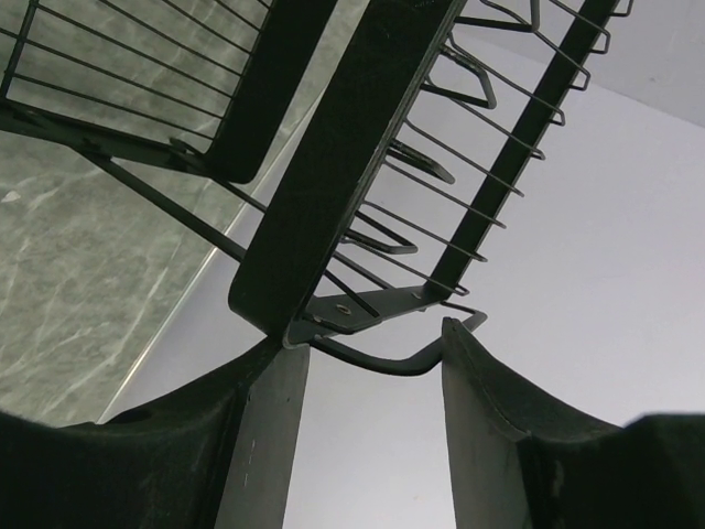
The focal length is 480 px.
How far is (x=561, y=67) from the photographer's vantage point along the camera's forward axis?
266mm

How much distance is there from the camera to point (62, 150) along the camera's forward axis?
1.031 feet

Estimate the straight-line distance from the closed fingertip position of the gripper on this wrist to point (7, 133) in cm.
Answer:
25.9

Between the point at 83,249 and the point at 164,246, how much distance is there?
7.6 centimetres

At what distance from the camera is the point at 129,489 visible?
0.049m

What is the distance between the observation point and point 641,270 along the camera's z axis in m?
0.429

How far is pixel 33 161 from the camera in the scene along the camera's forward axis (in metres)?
0.303

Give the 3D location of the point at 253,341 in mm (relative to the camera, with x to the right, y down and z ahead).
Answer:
(-103, 81, 514)

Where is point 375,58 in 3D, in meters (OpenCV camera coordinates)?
(0.005, -0.044, 0.102)

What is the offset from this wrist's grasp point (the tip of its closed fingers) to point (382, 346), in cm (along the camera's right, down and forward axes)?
(2.5, 6.4, 32.8)

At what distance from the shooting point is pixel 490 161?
19.46 inches

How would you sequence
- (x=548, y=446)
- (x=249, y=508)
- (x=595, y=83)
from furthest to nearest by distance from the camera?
(x=595, y=83), (x=249, y=508), (x=548, y=446)

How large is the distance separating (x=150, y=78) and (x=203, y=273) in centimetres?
21.8

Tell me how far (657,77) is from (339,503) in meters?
0.498

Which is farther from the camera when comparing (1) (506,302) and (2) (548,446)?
(1) (506,302)

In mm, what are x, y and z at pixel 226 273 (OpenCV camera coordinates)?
(-136, 10, 531)

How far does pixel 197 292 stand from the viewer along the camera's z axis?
1.699 ft

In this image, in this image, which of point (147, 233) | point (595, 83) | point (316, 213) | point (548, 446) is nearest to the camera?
point (548, 446)

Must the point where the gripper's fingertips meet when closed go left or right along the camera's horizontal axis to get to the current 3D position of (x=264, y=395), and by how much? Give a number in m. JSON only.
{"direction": "left", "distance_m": 0.021}

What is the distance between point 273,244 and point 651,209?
1.477 feet

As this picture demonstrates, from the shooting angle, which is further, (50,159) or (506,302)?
(506,302)

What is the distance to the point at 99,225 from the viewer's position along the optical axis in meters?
0.366

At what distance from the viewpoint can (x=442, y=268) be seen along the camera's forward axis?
288 millimetres

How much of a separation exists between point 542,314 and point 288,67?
31.3cm

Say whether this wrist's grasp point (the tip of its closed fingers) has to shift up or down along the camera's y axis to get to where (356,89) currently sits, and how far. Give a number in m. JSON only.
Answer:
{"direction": "up", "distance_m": 0.056}

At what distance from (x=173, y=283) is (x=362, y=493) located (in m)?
0.266

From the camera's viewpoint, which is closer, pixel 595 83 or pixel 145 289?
pixel 145 289
